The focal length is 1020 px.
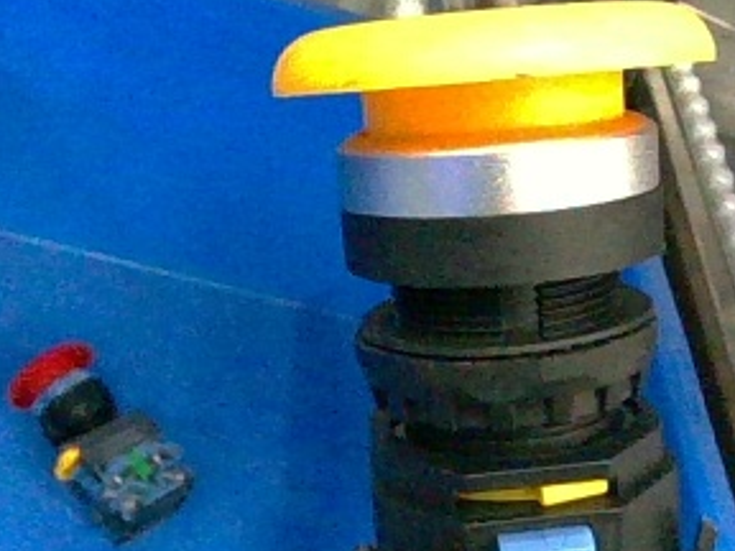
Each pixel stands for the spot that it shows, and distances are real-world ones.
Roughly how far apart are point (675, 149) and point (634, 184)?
89.3 centimetres

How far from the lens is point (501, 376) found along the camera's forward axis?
81 millimetres

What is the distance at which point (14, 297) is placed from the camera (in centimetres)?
50.1

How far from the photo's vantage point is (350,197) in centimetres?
8.7

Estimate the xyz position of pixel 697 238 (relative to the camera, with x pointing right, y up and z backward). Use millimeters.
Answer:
(273, 30, -824)

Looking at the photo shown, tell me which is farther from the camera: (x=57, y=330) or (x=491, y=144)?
(x=57, y=330)

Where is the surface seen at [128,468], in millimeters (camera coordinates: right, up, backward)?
(-100, -82, -434)

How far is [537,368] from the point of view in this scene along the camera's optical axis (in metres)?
0.08

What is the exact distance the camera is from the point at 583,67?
3.03 inches

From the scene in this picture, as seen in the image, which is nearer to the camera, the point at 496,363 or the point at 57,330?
the point at 496,363

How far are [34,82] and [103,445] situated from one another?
0.544 ft

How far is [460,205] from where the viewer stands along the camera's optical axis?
0.260 feet

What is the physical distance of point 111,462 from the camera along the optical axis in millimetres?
434

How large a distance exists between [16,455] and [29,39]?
17.9 centimetres

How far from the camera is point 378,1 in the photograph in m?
0.89

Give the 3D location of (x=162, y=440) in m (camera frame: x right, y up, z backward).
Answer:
(-0.092, -0.075, -0.466)

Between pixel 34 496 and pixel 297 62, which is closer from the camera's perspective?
pixel 297 62

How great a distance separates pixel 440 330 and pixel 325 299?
1.576 ft

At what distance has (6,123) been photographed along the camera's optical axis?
488 mm

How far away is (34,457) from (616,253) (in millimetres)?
401
